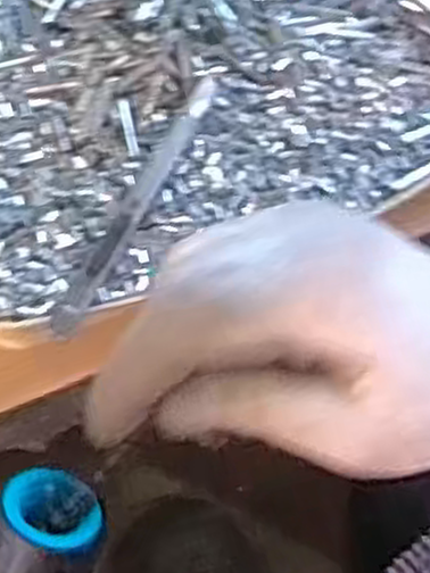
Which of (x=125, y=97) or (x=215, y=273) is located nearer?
(x=215, y=273)

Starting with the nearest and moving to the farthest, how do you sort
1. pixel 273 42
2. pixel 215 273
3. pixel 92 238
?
pixel 215 273 < pixel 92 238 < pixel 273 42

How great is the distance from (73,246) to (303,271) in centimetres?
17.3

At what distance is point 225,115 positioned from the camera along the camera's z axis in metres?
0.422

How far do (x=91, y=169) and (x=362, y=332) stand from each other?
0.196 meters

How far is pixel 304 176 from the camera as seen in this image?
1.362 ft

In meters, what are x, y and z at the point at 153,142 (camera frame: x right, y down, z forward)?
(-0.028, -0.066, 0.407)

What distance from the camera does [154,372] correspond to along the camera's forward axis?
0.818ft

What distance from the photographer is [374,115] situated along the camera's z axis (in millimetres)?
430

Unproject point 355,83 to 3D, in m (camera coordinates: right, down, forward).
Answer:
(0.068, -0.099, 0.432)

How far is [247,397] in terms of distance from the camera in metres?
0.256

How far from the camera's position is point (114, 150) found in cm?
40.2

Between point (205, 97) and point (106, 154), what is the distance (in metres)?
0.054

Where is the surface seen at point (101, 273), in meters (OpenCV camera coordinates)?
(-0.049, -0.006, 0.388)

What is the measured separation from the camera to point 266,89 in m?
0.425

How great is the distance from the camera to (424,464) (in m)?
0.261

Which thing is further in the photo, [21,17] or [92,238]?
[21,17]

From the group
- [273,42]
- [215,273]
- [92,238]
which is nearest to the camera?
[215,273]

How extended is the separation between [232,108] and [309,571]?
606 mm

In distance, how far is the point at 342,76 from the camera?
431 millimetres

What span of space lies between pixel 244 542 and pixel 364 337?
0.732 m

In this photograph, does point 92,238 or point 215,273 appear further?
point 92,238

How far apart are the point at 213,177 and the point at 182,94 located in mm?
43
